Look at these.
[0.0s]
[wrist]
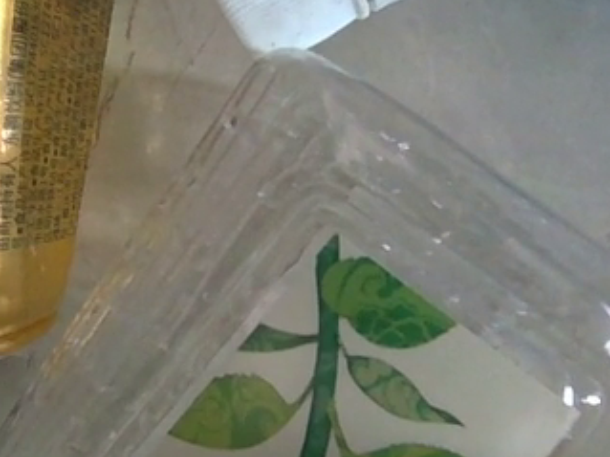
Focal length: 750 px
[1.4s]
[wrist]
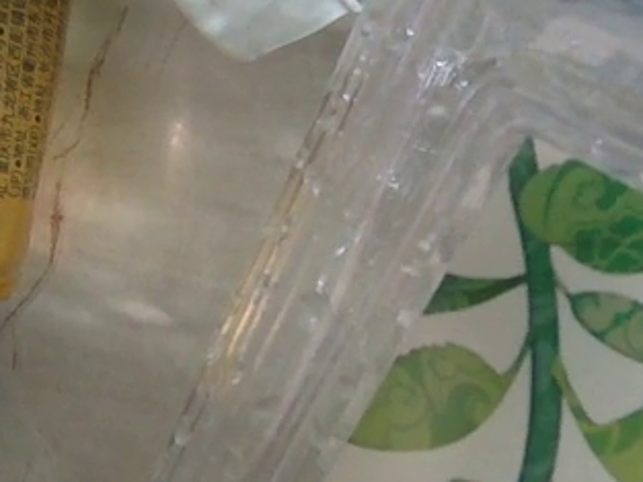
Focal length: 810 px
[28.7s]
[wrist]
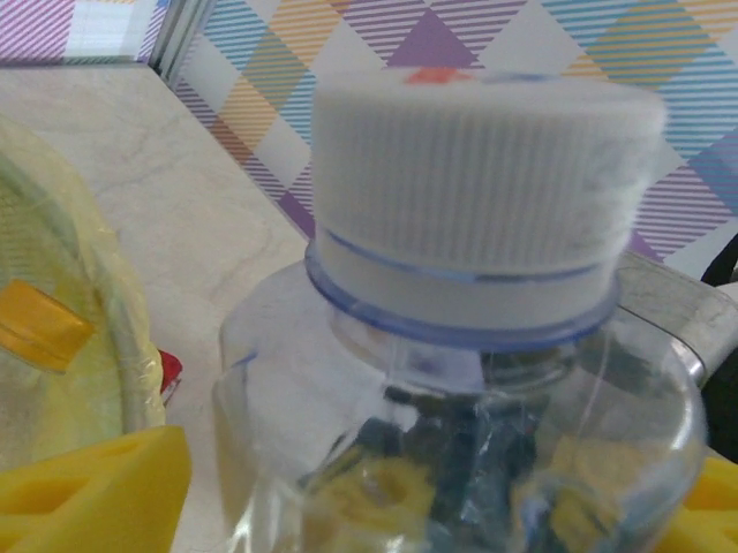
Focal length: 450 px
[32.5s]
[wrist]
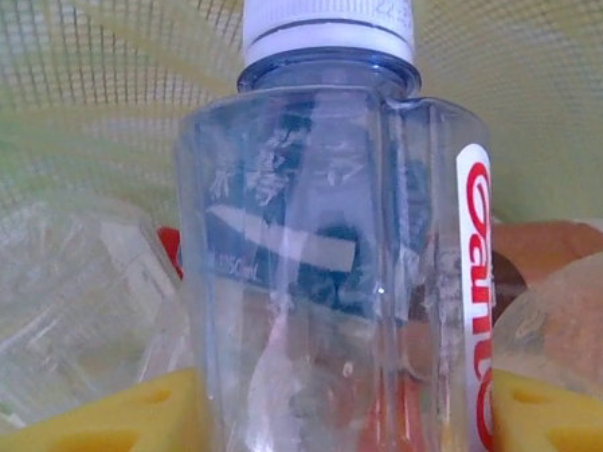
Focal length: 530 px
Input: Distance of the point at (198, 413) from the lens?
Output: It's roughly 8.3 cm from the lens.
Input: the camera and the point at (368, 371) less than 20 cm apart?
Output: yes
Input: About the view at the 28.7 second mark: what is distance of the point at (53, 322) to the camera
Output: About 14.5 cm.
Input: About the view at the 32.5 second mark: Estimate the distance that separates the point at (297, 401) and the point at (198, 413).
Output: My estimate is 2.1 cm.
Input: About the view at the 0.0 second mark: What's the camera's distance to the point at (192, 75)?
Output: It's about 12.3 cm away.
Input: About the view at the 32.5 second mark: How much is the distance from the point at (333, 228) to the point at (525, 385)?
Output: My estimate is 4.1 cm.
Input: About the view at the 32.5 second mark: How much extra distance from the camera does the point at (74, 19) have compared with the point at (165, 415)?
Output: I'd say 6.5 cm.
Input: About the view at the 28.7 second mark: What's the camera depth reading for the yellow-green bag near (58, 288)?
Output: Its depth is about 16.4 cm.
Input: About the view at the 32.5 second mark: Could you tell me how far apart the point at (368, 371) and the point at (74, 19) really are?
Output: Roughly 12.3 cm.
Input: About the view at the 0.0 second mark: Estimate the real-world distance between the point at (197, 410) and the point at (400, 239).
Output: It comes to 2.4 cm.
